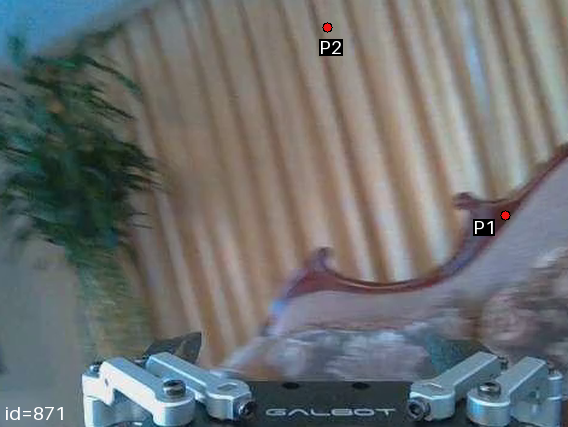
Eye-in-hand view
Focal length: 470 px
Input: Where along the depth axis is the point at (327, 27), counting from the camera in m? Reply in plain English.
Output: The depth is 2.26 m.
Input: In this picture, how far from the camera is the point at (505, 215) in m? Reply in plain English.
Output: It's 1.57 m away.
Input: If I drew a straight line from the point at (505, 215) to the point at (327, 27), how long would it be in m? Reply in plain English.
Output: Straight line: 1.25 m.
